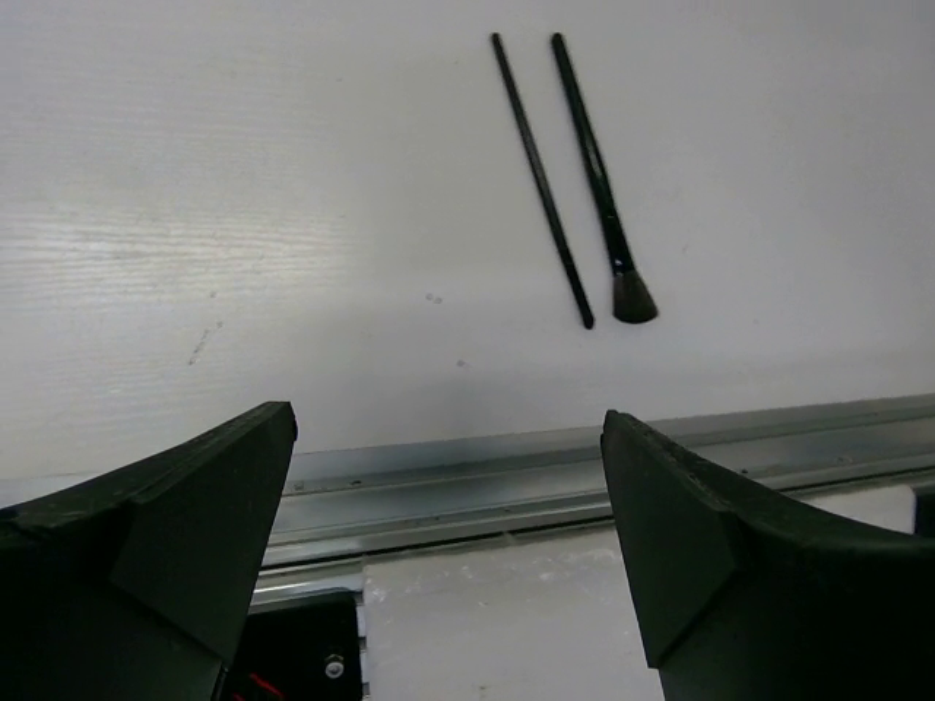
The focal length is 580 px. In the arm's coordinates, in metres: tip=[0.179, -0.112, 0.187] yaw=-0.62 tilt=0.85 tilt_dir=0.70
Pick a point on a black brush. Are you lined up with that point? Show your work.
Black brush: pixel (634, 307)
Going straight down, the gripper lands at: (371, 363)
Gap right in the picture: about 0.158 m
Gap up in the picture: about 0.033 m
Picture right, in the arm's axes = (cos(yaw), sin(yaw)) = (cos(-0.62), sin(-0.62)) = (0.814, -0.581)
Picture up, in the arm's axes = (-sin(yaw), cos(yaw)) = (0.581, 0.814)
Move = gap right * picture right + gap up * picture up = 0.158 * (0.814, -0.581) + 0.033 * (0.581, 0.814) = (0.148, -0.065) m
Target = tip + move = (0.179, -0.112) + (0.148, -0.065) = (0.327, -0.177) m
Distance to move = sqrt(0.148^2 + (-0.065)^2) = 0.162 m
Lined up (within 0.02 m)? 0.162 >= 0.02, so no
